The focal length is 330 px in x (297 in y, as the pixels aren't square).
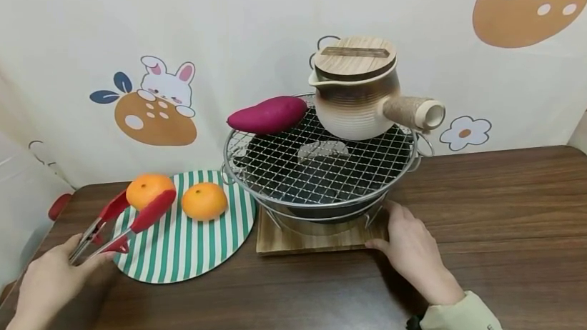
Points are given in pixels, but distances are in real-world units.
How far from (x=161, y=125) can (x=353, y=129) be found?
332mm

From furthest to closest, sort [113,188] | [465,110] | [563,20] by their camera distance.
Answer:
[113,188]
[465,110]
[563,20]

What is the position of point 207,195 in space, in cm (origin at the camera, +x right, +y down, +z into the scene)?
(-14.4, 5.8, 56.5)

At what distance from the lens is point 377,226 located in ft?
1.664

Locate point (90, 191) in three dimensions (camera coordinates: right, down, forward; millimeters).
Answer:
(-413, 60, 697)

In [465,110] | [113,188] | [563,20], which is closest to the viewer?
[563,20]

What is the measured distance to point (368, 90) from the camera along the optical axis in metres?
0.398

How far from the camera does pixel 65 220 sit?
64.6 cm

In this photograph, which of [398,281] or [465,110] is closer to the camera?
[398,281]

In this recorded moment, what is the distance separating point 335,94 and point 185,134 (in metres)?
0.290

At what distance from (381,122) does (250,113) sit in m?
0.176

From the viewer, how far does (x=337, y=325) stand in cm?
44.0

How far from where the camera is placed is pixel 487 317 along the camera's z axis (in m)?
0.339

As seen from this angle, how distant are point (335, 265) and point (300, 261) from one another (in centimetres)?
5.6

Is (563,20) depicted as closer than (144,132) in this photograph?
Yes

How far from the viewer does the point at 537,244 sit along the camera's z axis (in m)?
0.479

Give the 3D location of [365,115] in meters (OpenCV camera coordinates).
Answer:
(0.088, -0.068, 0.405)

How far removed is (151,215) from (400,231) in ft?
1.210

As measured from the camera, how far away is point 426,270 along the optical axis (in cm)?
38.1

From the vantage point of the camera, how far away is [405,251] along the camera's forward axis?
40.8 centimetres

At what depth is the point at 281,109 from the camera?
0.456 metres

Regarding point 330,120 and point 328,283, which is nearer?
point 330,120

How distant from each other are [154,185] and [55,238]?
23.0cm
